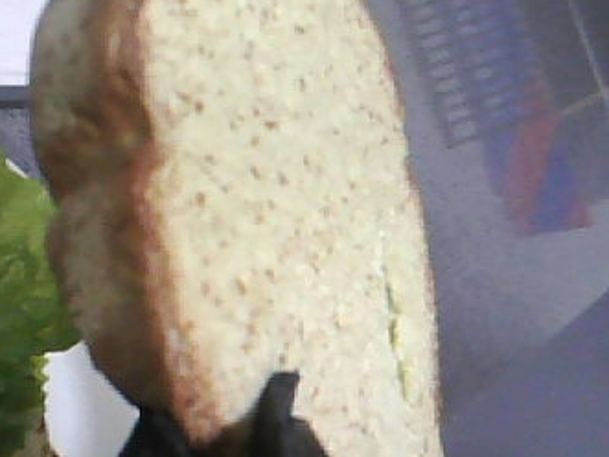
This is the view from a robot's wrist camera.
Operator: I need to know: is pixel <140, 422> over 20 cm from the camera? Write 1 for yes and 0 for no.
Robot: 0
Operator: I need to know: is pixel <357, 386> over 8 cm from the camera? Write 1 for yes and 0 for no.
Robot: 1
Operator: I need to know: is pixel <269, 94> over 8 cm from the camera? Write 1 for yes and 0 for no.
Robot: 1
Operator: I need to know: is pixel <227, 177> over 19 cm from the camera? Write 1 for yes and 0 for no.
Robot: 0
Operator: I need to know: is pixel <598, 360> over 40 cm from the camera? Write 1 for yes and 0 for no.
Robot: 1
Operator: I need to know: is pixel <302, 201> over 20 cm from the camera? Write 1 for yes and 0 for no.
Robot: 0
